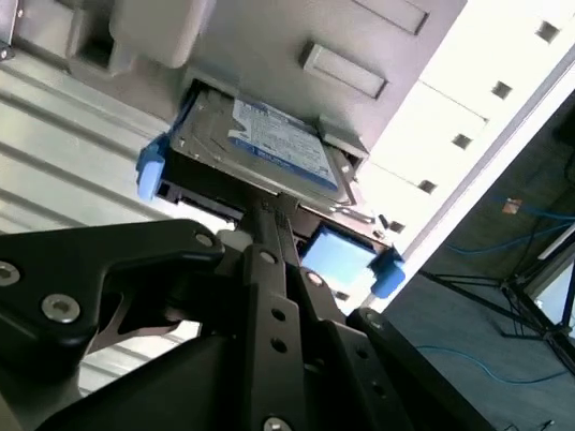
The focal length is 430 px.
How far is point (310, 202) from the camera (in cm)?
17.5
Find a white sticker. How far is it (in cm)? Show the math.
Pixel: (273, 136)
Opposite edges: (232, 117), (328, 161)
Span in pixels = sqrt((328 - 232)**2 + (161 - 117)**2) = 106 px
Real span ~ 5.8 cm
Depth = focal length * real span / span in pixels = 430 * 5.8 / 106 = 23.5 cm
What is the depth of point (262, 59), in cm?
27.8
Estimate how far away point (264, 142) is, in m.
0.213
